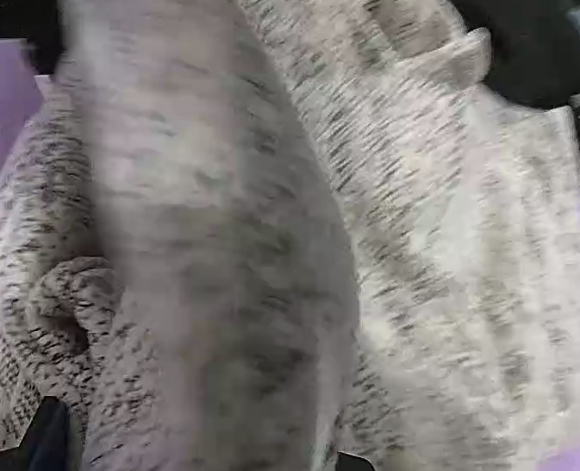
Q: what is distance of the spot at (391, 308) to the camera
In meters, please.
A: 0.227 m from the camera.
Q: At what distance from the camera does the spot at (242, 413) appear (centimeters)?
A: It's 7.4 cm away.
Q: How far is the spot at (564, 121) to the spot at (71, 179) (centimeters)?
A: approx 45.6 cm
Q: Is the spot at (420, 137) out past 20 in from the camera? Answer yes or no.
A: No
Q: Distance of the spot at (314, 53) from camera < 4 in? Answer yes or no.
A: No
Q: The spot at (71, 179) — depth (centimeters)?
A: The depth is 12.8 cm.
